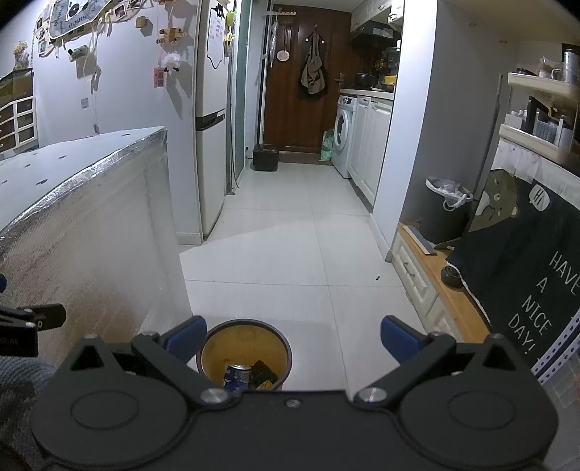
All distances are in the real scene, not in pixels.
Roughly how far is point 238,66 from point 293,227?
1.311 metres

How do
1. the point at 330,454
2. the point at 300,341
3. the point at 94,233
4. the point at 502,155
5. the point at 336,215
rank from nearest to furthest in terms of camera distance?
the point at 330,454 → the point at 94,233 → the point at 502,155 → the point at 300,341 → the point at 336,215

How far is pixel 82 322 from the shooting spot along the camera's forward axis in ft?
1.131

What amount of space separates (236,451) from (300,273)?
133.9 cm

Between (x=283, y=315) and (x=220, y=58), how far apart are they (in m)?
1.413

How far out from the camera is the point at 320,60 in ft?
8.577

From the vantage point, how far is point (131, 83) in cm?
94.8

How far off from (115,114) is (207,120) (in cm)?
51.5

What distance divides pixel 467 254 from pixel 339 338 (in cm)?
62.7

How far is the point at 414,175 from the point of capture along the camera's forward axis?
4.023 feet

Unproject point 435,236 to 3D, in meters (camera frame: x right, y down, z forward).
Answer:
(0.675, -0.078, 1.198)

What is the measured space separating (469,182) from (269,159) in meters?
1.945

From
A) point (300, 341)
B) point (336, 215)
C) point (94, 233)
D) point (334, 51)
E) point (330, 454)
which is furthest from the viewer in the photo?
point (334, 51)

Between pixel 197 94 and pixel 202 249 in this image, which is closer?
pixel 197 94

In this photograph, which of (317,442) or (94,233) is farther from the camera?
(94,233)

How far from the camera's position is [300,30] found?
2397 mm

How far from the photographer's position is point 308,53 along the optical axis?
2573 mm

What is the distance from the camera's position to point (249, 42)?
2.186m

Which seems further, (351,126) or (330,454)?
(351,126)

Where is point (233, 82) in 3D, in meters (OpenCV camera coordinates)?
(-0.451, -1.206, 1.614)

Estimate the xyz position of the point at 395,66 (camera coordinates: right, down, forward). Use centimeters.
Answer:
(102.8, -193.8, 218.6)

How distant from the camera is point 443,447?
3.5 centimetres

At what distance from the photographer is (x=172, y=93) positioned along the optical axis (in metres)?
1.018
